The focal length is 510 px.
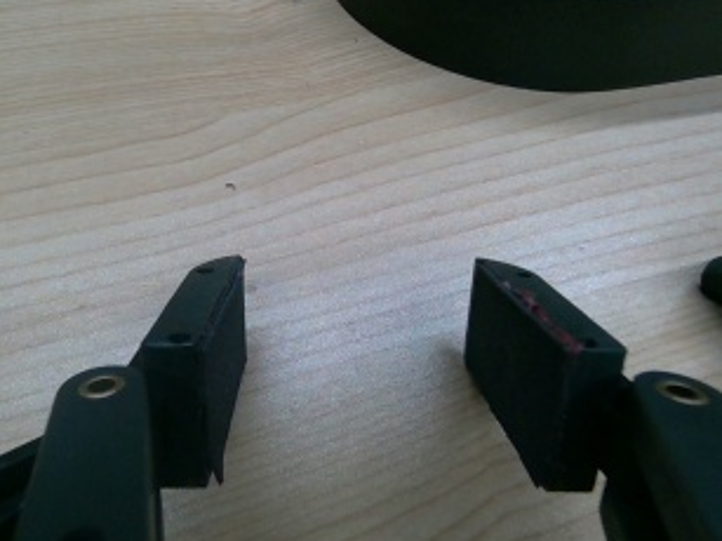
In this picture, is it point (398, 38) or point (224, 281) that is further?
point (398, 38)

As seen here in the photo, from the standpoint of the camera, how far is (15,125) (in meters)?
0.13

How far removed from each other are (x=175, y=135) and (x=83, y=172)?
0.087 feet

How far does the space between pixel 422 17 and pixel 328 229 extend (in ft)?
0.24

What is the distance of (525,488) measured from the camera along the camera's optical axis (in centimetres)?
10.0

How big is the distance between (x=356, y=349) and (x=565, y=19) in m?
0.10

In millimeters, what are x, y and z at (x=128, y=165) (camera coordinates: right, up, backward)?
(-62, 28, -130)

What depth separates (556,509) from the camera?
0.10 m

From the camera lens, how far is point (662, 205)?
0.457 ft

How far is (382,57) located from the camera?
0.16 meters

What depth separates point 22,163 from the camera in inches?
5.03

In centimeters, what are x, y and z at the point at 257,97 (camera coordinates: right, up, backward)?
(-3.1, 5.1, -14.8)

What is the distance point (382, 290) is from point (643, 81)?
10.8 centimetres

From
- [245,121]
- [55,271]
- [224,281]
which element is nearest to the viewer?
[224,281]

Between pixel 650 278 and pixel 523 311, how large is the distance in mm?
66

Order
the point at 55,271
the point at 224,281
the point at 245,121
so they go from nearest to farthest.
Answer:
1. the point at 224,281
2. the point at 55,271
3. the point at 245,121

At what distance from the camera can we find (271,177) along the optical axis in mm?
133

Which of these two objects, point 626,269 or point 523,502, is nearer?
point 523,502

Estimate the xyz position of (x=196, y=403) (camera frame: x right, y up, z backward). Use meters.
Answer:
(-0.022, -0.018, -0.067)

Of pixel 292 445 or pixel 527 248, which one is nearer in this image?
pixel 292 445

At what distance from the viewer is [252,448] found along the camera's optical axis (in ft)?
0.32

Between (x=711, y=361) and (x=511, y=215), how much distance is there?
2.07 inches

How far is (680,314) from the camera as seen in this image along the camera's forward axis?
123mm
